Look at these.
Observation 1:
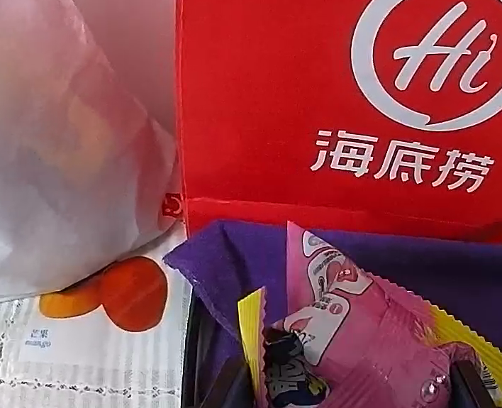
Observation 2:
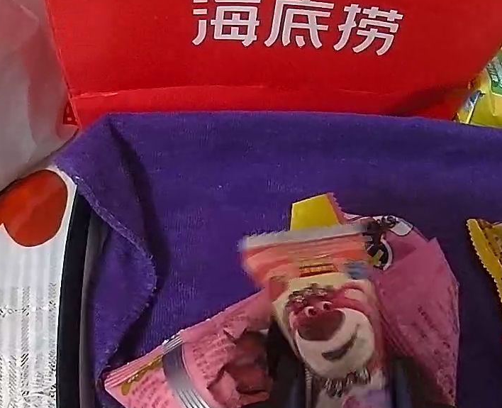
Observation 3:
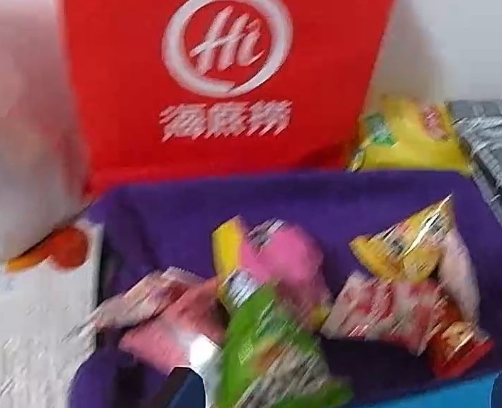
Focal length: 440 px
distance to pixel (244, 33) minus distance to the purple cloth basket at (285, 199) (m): -0.090
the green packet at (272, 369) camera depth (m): 0.192
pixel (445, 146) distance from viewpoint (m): 0.416
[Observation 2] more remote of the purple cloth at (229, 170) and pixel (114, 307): purple cloth at (229, 170)
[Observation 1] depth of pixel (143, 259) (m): 0.267
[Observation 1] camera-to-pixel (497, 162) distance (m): 0.203
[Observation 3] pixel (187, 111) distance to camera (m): 0.322
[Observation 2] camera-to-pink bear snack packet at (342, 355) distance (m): 0.103
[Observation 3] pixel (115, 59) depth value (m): 0.280
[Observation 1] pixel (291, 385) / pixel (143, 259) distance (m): 0.183
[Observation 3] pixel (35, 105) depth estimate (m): 0.326
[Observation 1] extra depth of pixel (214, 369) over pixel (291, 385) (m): 0.103
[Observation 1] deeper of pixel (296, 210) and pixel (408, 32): pixel (296, 210)
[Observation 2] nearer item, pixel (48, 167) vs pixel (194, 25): pixel (194, 25)
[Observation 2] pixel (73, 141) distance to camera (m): 0.206
